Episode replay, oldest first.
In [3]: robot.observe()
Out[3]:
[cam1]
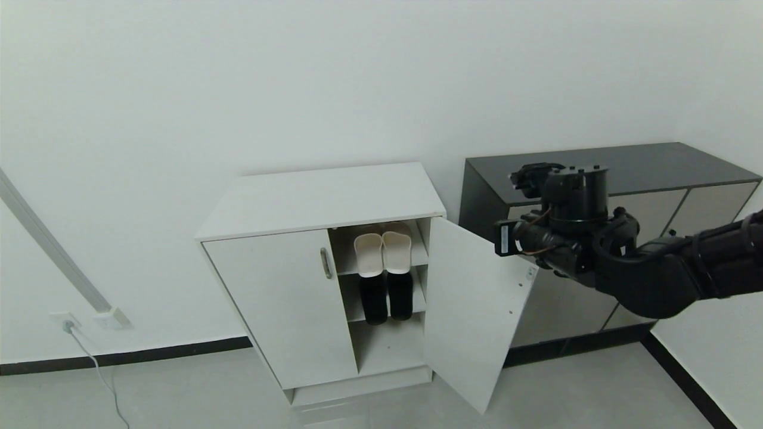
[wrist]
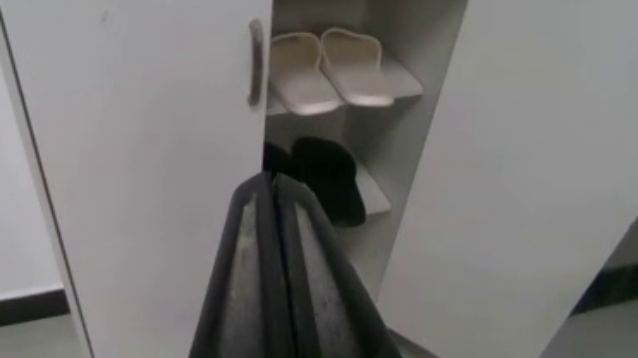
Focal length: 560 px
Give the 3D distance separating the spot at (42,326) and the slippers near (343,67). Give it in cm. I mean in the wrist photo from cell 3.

approximately 76 centimeters

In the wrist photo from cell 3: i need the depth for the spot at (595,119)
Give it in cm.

approximately 64 centimeters

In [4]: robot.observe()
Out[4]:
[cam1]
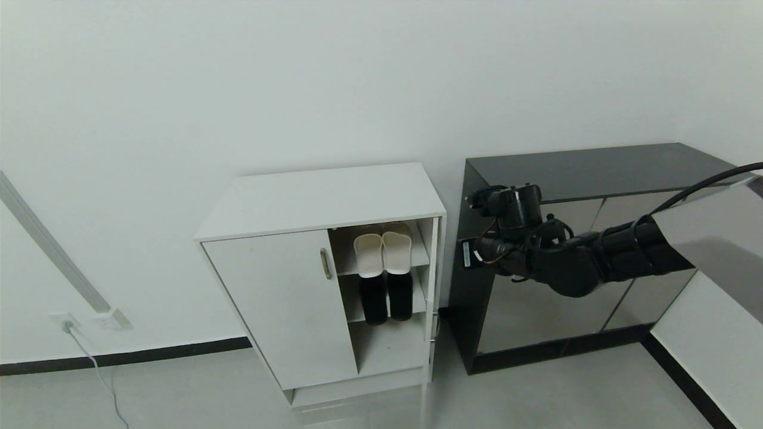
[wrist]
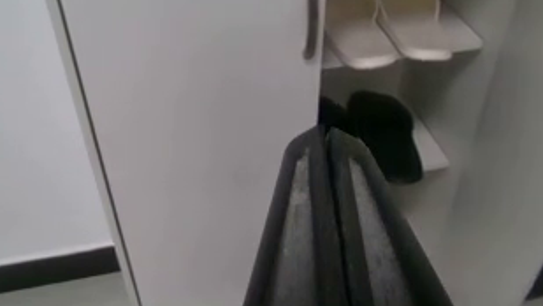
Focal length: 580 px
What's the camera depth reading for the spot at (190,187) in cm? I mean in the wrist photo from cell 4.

approximately 66 centimeters

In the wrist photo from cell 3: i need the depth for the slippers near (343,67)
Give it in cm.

approximately 76 centimeters

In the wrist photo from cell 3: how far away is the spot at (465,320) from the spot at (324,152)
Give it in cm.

approximately 34 centimeters

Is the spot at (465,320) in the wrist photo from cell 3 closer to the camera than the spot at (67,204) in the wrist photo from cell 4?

yes

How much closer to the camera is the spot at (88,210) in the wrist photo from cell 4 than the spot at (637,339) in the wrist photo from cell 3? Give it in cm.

23 centimeters

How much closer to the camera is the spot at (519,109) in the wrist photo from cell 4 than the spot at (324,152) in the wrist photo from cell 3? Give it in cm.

26 centimeters

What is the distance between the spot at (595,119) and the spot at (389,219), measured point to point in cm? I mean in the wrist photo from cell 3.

approximately 36 centimeters

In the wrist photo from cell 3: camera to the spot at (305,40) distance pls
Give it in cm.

approximately 76 centimeters

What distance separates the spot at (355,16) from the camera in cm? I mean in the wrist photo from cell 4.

approximately 73 centimeters

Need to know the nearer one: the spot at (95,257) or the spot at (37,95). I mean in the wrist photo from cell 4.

the spot at (37,95)

